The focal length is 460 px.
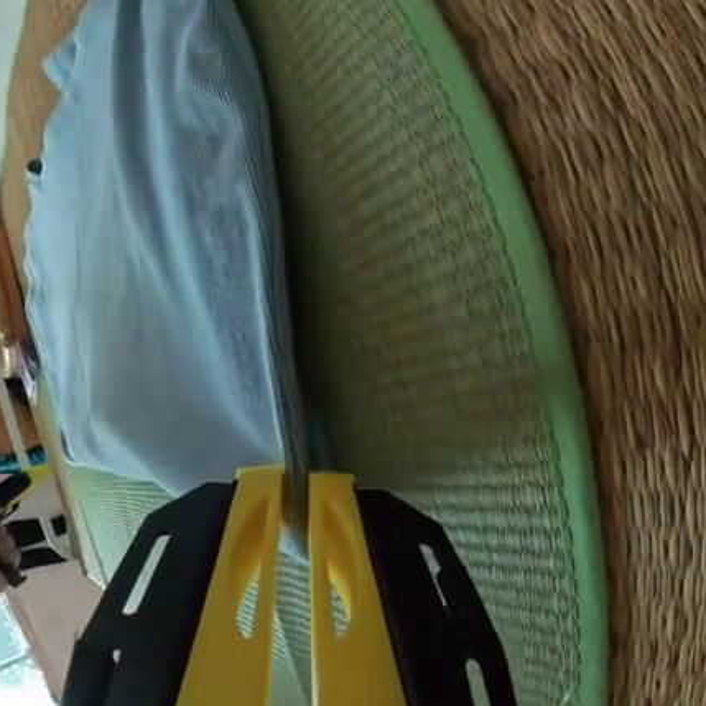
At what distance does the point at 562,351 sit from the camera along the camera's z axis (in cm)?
11.3

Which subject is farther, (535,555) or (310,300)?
(310,300)

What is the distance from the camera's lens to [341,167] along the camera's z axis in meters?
0.156

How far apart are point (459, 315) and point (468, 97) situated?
6.0 centimetres

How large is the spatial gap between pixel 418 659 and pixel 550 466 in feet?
0.235

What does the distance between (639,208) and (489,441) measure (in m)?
0.074

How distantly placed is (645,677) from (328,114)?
202mm

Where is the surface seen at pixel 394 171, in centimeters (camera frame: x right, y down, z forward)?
(1.3, -5.5, 14.1)

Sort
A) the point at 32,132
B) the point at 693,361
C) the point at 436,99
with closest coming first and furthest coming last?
the point at 693,361 < the point at 436,99 < the point at 32,132

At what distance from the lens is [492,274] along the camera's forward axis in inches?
4.89

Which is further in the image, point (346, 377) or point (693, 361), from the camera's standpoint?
point (346, 377)

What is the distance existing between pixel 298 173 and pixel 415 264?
0.062m

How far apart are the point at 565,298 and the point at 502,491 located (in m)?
0.057

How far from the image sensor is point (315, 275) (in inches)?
6.83

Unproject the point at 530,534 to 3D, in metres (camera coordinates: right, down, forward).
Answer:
(0.053, 0.049, 0.123)

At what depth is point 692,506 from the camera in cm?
9.2

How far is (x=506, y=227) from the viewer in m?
0.119

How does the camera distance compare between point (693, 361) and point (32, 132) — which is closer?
point (693, 361)

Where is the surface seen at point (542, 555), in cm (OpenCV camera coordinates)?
(5.7, 5.5, 12.1)

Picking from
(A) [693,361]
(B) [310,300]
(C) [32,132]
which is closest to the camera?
(A) [693,361]

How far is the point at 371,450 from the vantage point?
16.6 centimetres

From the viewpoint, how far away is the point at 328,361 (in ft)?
0.574

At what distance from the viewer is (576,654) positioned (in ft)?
0.366
